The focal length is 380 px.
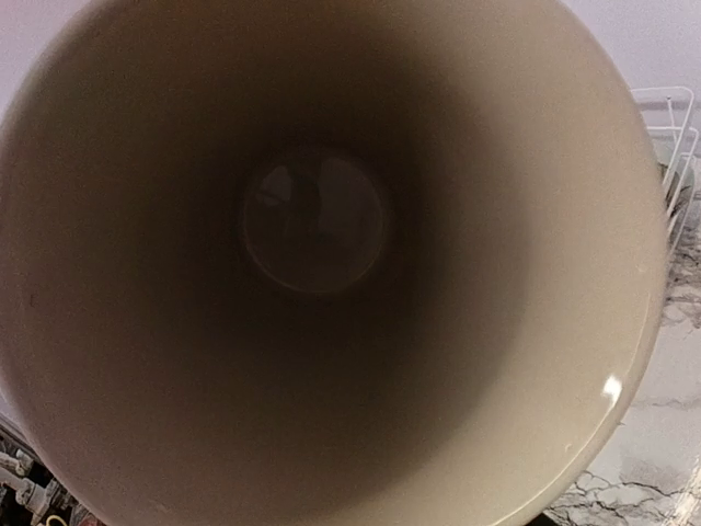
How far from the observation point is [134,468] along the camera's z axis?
5.4cm

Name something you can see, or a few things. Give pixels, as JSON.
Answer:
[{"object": "rack", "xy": [674, 143]}]

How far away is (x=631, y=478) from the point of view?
0.17 meters

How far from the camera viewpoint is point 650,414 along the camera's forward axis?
7.54 inches

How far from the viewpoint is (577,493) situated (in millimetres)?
193

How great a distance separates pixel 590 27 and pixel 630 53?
54 mm

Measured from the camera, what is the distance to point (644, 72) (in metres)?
0.29

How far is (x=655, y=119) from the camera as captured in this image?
1.062 feet

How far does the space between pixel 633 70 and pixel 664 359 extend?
0.32 metres

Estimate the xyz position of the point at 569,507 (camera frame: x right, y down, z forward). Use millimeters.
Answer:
(158, 171, 189)

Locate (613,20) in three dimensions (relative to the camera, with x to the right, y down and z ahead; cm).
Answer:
(29.6, -26.0, 27.7)

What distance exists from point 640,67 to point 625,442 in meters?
0.39

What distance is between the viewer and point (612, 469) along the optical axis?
0.611 feet

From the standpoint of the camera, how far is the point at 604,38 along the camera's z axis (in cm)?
30.4
